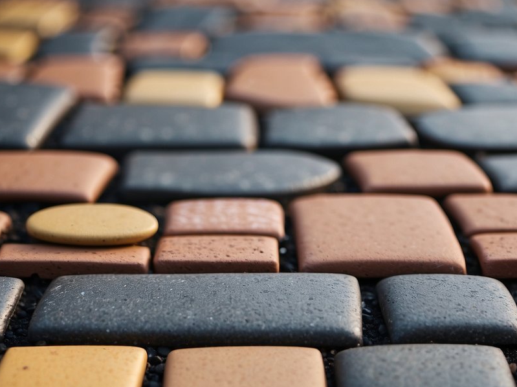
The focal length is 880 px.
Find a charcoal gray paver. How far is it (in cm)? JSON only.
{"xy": [201, 311], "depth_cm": 56.6}
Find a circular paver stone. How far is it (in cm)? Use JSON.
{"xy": [92, 224], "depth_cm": 62.5}
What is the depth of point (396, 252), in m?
0.621
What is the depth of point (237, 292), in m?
0.579
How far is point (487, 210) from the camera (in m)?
0.673
